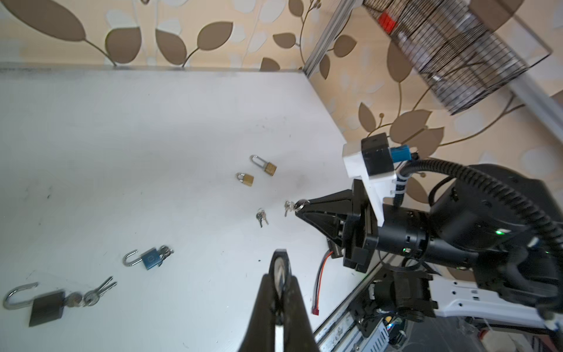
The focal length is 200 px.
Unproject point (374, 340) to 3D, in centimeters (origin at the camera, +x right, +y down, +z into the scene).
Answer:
(21.6, 35.8, 45.5)

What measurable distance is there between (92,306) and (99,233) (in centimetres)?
10.4

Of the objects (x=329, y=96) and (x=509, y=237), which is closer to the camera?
(x=509, y=237)

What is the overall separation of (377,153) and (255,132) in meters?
0.435

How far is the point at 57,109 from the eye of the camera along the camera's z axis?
0.388 metres

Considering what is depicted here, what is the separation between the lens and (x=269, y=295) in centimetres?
7.8

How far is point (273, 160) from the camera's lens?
563mm

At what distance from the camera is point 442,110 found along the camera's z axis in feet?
1.858

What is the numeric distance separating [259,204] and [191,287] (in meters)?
0.209

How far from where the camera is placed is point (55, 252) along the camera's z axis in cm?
30.3

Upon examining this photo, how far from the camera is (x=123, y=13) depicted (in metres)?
0.427

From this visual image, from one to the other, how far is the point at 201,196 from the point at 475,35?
71.8 cm

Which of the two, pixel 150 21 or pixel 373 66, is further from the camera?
pixel 373 66

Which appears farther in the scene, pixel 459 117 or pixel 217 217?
pixel 459 117

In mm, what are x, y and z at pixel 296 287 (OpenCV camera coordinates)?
(6, 44, 83)

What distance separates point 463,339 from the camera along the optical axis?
1.872ft

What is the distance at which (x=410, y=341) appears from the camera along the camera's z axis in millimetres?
491
